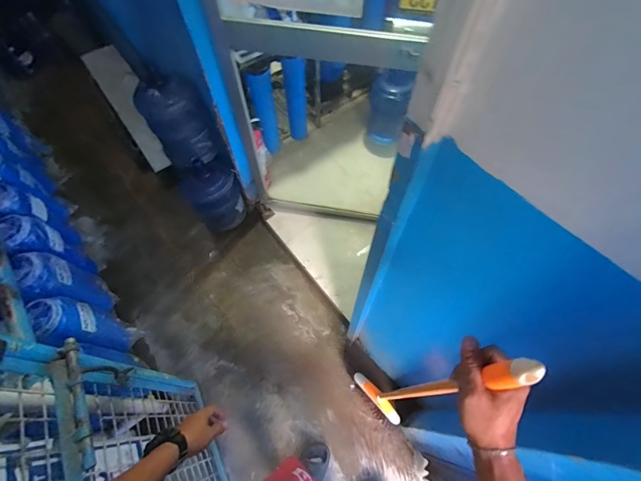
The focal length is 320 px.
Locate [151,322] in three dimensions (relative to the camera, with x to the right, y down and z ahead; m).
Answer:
(-0.861, 0.415, 1.611)

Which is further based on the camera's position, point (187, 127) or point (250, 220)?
point (250, 220)

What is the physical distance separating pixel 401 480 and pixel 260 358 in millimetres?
806

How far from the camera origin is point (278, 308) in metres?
1.656

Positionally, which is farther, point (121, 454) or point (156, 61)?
point (156, 61)

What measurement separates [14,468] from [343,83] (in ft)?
8.005

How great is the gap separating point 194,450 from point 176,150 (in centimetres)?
137.4

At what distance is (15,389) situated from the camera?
0.578 m

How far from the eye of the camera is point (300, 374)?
4.978 ft

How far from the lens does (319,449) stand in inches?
52.82

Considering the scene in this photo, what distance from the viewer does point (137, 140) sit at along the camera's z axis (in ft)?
6.820

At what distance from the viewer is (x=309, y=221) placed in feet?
5.915

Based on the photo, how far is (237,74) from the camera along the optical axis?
1238 millimetres

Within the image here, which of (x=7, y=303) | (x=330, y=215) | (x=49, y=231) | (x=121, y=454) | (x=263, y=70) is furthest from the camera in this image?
(x=330, y=215)

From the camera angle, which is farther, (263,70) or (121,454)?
(263,70)

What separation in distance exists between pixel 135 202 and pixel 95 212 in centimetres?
25.0

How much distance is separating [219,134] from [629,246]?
1473 millimetres

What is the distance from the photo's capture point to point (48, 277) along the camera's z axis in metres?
1.119

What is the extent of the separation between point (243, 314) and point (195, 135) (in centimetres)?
90.2

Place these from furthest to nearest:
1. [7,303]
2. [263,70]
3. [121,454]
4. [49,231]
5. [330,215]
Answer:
[330,215]
[263,70]
[49,231]
[7,303]
[121,454]

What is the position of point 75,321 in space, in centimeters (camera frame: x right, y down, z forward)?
(-82.3, 27.3, 106.3)

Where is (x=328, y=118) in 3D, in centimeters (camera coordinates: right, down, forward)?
(5.1, -87.0, 225.9)

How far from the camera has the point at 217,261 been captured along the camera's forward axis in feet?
5.818
